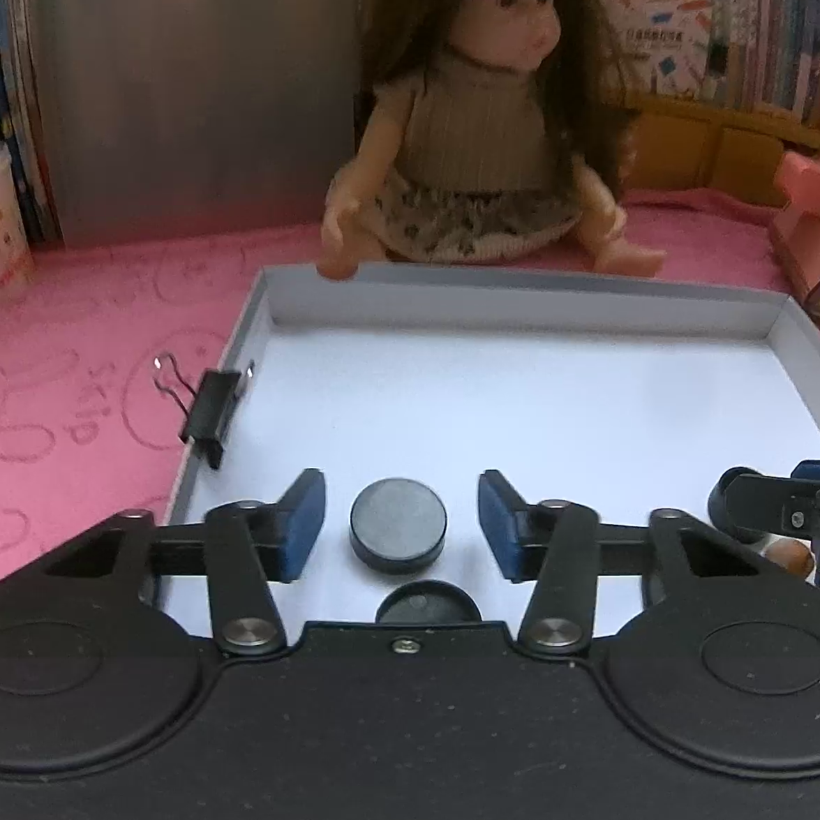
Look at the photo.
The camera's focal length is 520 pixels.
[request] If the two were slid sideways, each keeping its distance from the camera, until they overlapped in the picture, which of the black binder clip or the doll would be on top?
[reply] the black binder clip
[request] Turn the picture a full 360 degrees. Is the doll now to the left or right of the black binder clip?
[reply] right
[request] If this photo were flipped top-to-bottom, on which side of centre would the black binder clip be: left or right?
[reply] left
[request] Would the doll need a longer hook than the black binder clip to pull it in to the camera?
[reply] yes
